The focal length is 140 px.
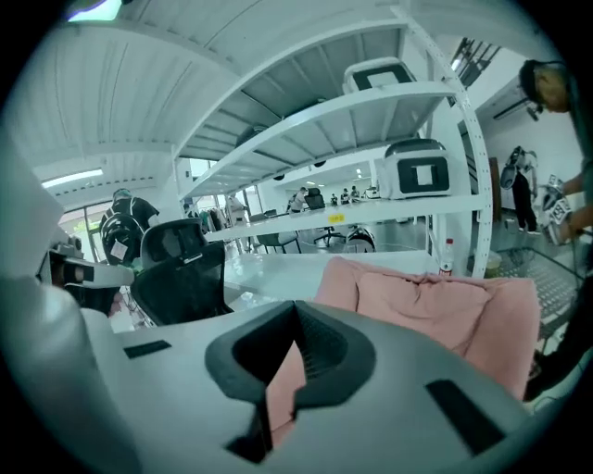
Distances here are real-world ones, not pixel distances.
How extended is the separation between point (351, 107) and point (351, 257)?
3.119 ft

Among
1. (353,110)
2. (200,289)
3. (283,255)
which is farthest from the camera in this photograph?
(283,255)

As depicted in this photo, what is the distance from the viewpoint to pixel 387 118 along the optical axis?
1.601ft

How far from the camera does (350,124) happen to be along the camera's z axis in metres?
0.551

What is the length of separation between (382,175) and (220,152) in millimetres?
1562

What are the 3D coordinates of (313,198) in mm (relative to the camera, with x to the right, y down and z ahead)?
(334, -701, 2767)

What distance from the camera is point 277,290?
0.781 m

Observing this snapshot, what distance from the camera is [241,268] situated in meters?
1.226

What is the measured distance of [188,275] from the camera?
50.9cm

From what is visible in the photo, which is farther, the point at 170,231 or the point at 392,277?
the point at 170,231

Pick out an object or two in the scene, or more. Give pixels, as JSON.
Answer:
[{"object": "pink armchair", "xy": [435, 297]}]

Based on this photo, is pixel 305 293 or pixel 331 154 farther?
pixel 331 154

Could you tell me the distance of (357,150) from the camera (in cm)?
88.9

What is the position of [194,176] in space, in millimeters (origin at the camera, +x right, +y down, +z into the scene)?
(-3617, -1996, 4051)

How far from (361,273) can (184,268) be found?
2.290 feet

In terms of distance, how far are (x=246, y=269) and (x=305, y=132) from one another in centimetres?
110.1

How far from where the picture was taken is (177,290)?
44.9 centimetres

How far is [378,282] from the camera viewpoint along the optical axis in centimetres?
37.4
